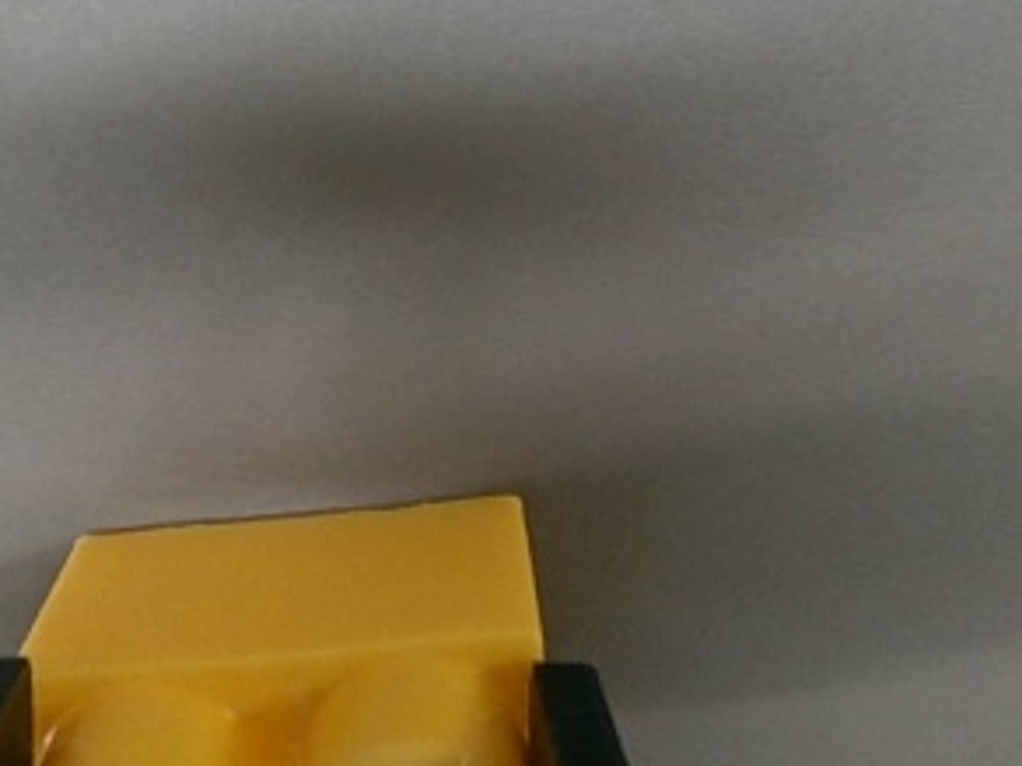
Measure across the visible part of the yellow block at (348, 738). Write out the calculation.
True size ≈ 5.3 cm
Edge pixels: (40, 763), (521, 725)
Apparent size = √((521 - 40)² + (763 - 725)²) = 482 px
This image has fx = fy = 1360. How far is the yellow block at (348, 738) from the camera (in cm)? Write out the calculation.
Depth = focal length · true size / apparent size = 1360 · 5.3 / 482 = 15.0 cm
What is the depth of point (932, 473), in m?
0.185
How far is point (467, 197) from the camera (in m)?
0.179
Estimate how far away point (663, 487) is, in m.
0.187
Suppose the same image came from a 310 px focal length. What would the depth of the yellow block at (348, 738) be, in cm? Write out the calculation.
Depth = focal length · true size / apparent size = 310 · 5.3 / 482 = 3.4 cm
